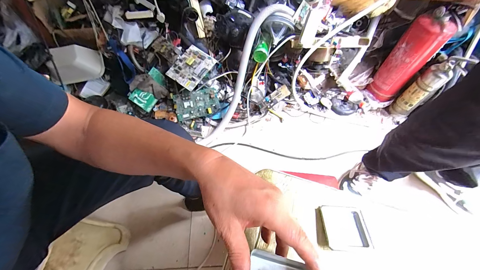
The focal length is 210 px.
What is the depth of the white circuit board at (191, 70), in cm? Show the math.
Endpoints: (203, 51), (179, 84)
True size ≈ 18.7 cm
Apparent size = √((203 − 179)² + (84 − 51)²) = 41 px
Distance = focal length × true size ÷ apparent size = 210 × 18.7 ÷ 41 = 95.8 cm
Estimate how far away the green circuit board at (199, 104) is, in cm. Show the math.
Endpoints: (175, 108), (219, 99)
True size ≈ 21.3 cm
Apparent size = √((219 − 175)² + (108 − 99)²) = 45 px
Distance = focal length × true size ÷ apparent size = 210 × 21.3 ÷ 45 = 99.4 cm
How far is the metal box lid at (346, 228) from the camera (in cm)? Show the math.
Endpoints: (319, 207), (373, 247)
True size ≈ 11.3 cm
Apparent size = √((373 − 319)² + (247 − 207)²) = 67 px
Distance = focal length × true size ÷ apparent size = 210 × 11.3 ÷ 67 = 35.4 cm
